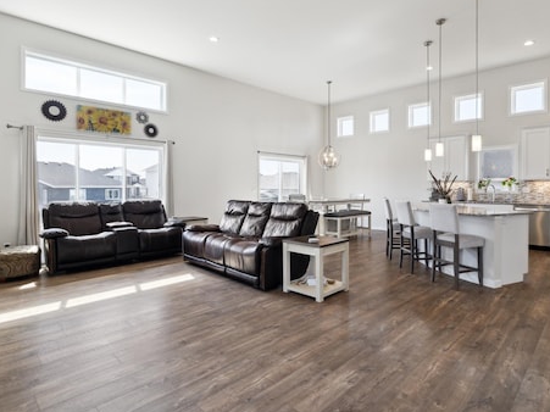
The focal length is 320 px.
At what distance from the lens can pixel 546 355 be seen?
224 cm

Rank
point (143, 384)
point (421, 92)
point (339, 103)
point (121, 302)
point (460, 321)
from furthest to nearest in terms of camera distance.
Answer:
point (339, 103)
point (421, 92)
point (121, 302)
point (460, 321)
point (143, 384)

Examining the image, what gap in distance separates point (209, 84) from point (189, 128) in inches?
45.5

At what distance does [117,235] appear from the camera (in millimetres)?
5183

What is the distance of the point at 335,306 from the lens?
130 inches

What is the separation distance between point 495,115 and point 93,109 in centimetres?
786

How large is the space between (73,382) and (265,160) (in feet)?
23.2

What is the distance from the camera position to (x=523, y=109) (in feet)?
20.2

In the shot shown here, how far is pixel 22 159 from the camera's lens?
514 centimetres

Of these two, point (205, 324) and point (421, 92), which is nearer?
point (205, 324)

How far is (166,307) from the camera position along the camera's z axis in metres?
3.40

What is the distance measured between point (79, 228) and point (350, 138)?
7065 mm

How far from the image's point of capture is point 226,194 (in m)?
7.74

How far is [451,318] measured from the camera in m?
2.91

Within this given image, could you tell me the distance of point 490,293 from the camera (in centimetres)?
357

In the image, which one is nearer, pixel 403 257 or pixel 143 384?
pixel 143 384

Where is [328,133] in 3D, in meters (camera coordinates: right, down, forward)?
(1.70, -2.26, 9.82)

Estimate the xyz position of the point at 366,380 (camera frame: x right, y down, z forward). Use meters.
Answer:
(0.58, 1.09, 2.04)

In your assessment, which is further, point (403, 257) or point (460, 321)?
point (403, 257)

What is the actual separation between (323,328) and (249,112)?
6.40 metres

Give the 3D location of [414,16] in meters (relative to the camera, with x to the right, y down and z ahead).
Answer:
(2.03, -2.76, 4.42)

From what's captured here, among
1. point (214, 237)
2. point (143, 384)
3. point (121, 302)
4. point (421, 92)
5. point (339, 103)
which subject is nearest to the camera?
point (143, 384)

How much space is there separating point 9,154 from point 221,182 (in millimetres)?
3695
